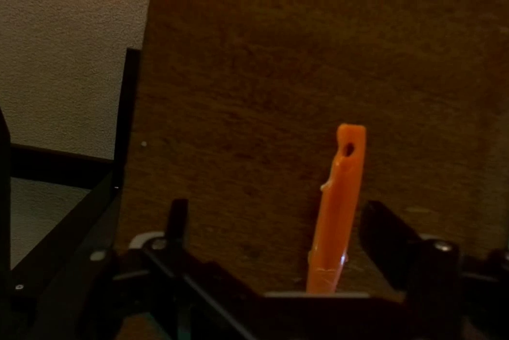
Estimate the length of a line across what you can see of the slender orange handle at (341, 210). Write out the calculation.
Actual size ≈ 1.8 cm
Opposite edges: (320, 206), (354, 213)
Size in pixels = √((354 - 320)² + (213 - 206)²) = 35 px
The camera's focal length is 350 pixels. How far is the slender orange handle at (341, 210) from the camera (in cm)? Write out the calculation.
Distance = focal length × actual size / size in pixels = 350 × 1.8 / 35 = 18.0 cm
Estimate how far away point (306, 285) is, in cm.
20.7
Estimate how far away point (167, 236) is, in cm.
12.5
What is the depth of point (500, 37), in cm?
16.3
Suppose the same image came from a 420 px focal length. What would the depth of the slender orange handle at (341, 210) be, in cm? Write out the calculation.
Distance = focal length × actual size / size in pixels = 420 × 1.8 / 35 = 21.6 cm
